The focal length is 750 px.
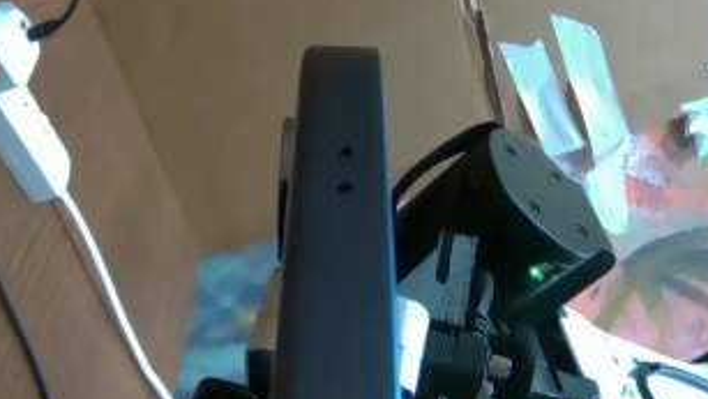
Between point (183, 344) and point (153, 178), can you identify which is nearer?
point (183, 344)

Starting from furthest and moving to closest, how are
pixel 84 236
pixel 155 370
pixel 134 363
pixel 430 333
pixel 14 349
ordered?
pixel 155 370 → pixel 134 363 → pixel 84 236 → pixel 14 349 → pixel 430 333

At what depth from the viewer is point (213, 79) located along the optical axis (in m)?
0.944

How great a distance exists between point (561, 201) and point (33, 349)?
40.1 cm

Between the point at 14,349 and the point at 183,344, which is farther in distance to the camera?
the point at 183,344

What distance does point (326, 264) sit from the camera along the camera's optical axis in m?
0.082

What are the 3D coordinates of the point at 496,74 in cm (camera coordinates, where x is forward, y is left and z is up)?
(98.6, -18.0, 15.9)

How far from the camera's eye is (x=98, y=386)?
0.595 meters

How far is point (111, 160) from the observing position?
79.9cm

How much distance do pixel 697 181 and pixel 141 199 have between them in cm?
76.4

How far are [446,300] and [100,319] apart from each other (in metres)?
0.518

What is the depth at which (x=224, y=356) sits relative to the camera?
1.145 metres

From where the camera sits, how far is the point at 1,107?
529 mm

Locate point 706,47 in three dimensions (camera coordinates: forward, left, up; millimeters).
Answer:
(1004, -448, 194)

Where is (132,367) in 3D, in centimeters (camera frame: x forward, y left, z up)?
(67.6, 20.6, -15.6)

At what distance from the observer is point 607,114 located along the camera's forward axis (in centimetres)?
102.9

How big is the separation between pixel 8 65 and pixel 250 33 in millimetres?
457

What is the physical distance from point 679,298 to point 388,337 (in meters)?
1.218

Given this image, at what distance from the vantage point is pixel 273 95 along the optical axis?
96.3 cm

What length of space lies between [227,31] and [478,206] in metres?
0.723

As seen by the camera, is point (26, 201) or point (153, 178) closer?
point (26, 201)

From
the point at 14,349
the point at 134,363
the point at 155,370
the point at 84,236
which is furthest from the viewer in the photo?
the point at 155,370

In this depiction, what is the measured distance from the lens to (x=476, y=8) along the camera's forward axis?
3.099 feet
